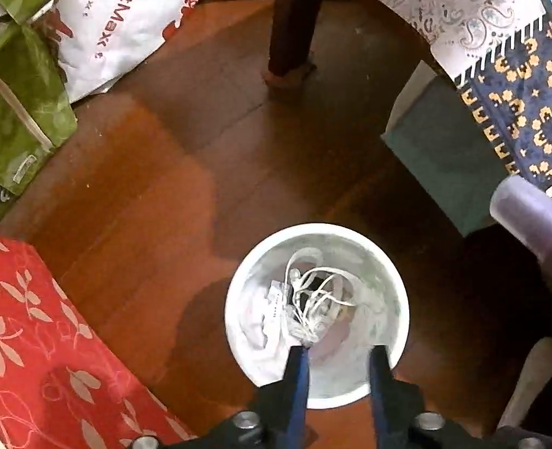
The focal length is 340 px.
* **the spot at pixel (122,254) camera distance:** 51.2 cm
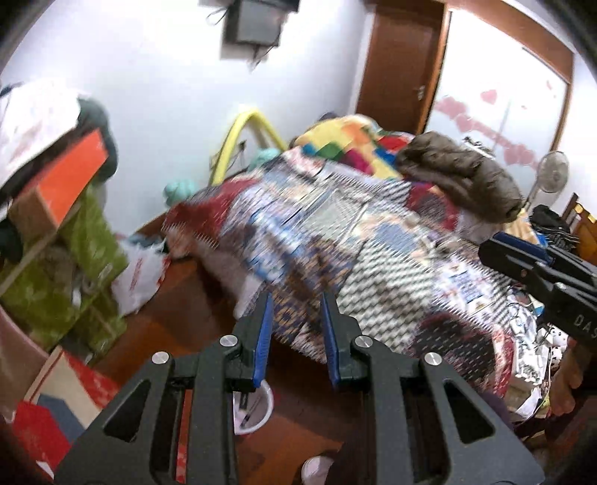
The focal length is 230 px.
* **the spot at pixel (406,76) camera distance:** 205.8 cm
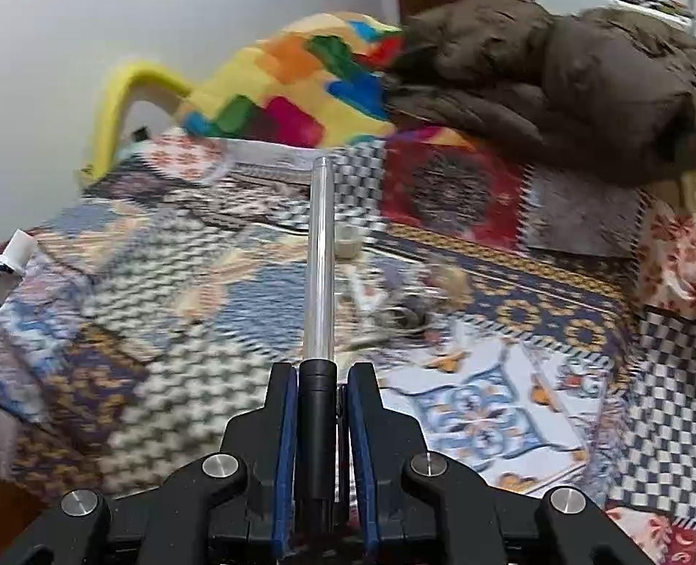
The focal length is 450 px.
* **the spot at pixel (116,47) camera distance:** 117.0 cm
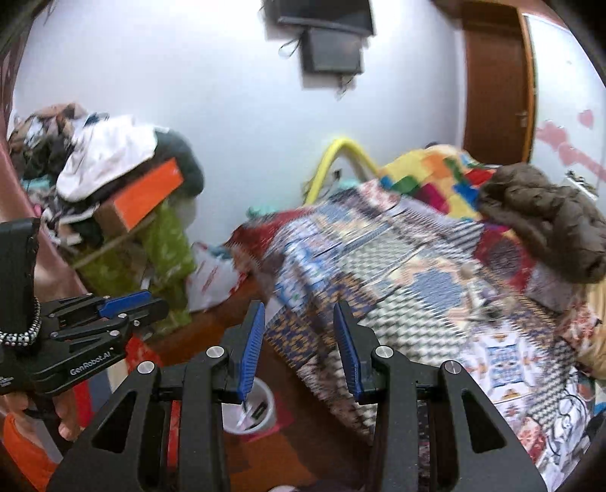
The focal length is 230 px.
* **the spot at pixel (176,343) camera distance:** 90.7 cm
